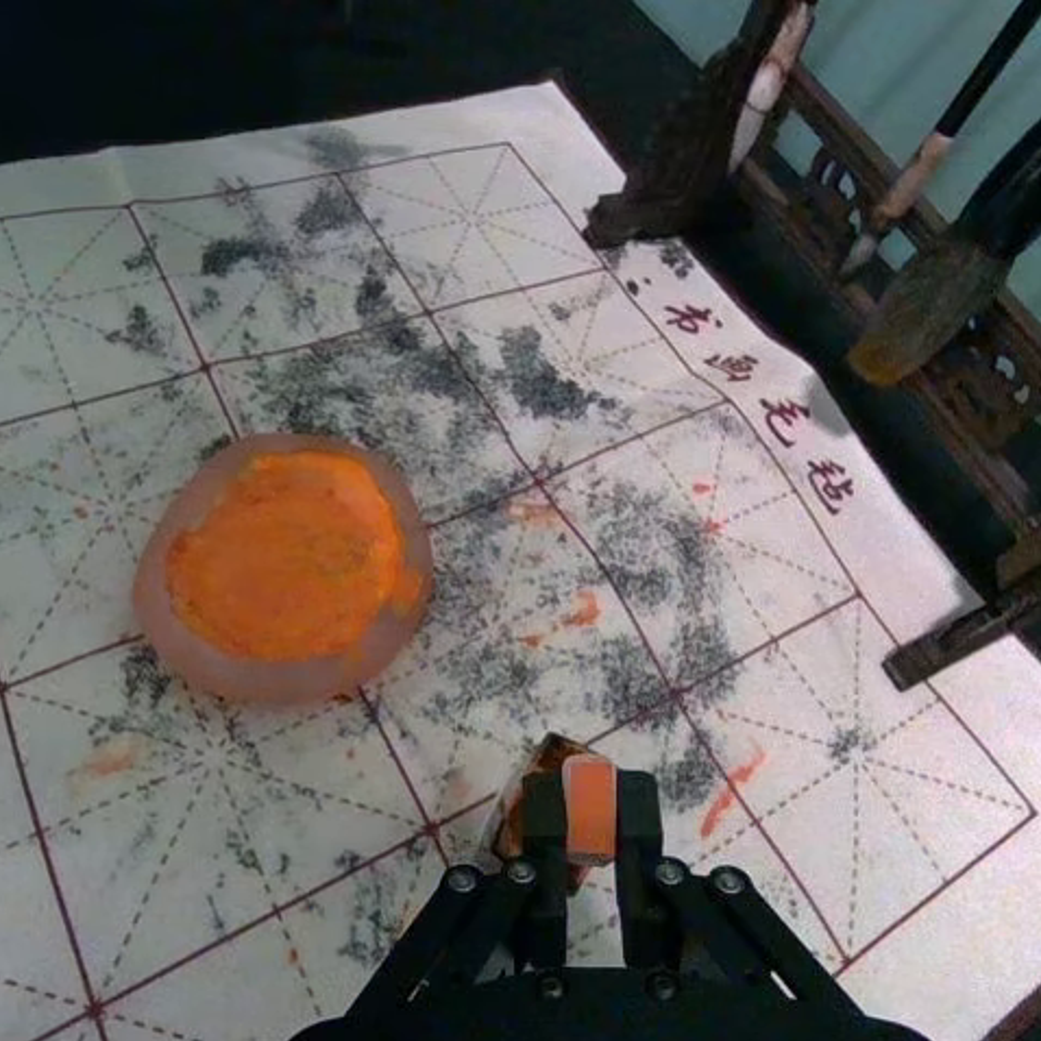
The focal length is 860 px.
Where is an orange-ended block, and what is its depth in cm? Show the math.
Location: (589, 778)
Opposite edges: (589, 754), (589, 863)
Size in the image = 863 - 754 = 109 px
Physical size ~ 1.8 cm
Distance from the camera = focal length * physical size / size in the image = 860 * 1.8 / 109 = 14.2 cm
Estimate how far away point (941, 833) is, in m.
0.30
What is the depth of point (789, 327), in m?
0.42
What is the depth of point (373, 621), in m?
0.28
